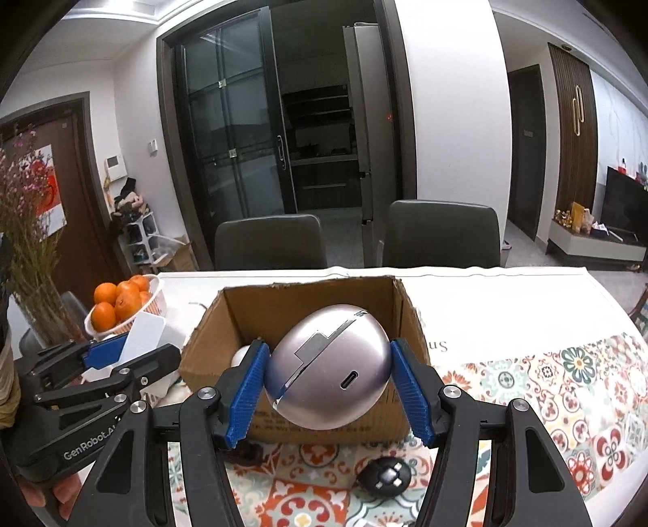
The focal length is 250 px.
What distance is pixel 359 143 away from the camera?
1.35 metres

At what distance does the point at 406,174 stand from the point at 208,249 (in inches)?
58.20

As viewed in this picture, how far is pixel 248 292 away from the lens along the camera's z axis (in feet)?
1.01

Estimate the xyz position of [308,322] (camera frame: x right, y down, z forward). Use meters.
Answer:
(-0.009, 0.019, 0.110)

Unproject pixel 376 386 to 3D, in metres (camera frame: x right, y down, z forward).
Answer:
(0.021, 0.047, 0.100)

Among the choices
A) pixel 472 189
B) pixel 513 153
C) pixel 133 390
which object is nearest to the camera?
pixel 133 390

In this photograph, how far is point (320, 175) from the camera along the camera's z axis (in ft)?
9.94

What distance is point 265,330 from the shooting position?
33.8 centimetres

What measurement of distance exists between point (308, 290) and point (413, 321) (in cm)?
13.2

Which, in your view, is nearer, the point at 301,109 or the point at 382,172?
the point at 382,172

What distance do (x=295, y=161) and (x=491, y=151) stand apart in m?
2.44

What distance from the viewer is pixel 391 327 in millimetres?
325

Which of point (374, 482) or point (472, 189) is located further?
point (472, 189)

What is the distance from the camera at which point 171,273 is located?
0.72 metres

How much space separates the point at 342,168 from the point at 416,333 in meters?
3.09

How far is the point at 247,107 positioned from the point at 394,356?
158.8cm

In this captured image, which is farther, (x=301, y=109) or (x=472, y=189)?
(x=301, y=109)

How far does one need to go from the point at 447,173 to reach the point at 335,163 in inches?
81.48

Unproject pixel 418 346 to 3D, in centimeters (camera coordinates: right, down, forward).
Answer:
(7.8, 5.7, 19.8)

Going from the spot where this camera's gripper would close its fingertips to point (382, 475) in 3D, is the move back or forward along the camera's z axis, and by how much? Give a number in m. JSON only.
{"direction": "forward", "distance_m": 0.067}

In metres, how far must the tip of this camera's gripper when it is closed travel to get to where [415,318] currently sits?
0.12

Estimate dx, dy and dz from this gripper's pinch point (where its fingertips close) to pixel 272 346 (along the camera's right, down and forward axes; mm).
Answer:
(-83, 63, 226)

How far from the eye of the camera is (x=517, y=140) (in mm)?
2103

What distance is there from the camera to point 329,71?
232.9cm

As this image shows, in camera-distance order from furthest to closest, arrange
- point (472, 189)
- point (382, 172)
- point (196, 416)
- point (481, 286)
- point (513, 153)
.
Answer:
point (513, 153) > point (382, 172) > point (472, 189) > point (481, 286) > point (196, 416)

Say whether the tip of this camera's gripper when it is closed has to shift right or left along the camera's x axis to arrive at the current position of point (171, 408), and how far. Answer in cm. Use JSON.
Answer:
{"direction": "left", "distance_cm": 5.7}

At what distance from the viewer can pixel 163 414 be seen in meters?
0.06
